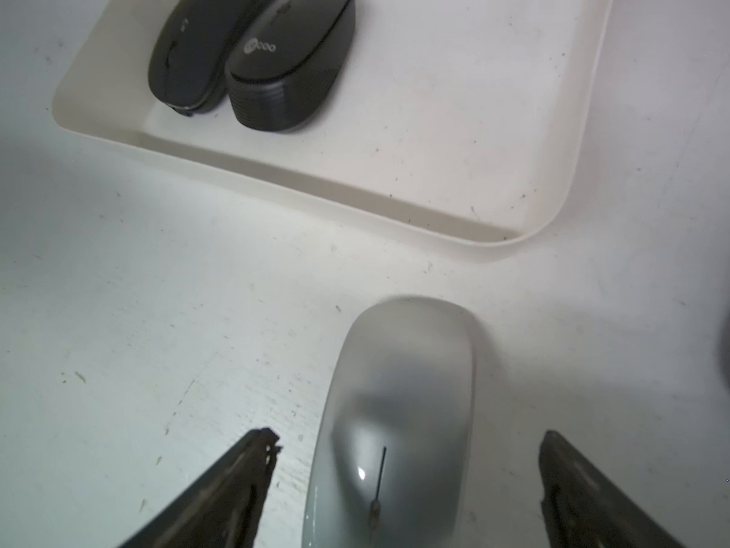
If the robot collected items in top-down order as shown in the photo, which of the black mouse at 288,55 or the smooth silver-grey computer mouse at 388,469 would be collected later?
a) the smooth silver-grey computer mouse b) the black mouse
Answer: a
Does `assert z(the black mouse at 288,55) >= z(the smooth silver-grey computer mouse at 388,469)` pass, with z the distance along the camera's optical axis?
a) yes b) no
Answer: a
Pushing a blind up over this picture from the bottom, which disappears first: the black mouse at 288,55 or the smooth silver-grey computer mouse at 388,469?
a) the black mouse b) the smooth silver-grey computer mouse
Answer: b
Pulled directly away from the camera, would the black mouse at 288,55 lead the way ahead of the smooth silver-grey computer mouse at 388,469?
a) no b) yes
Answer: b
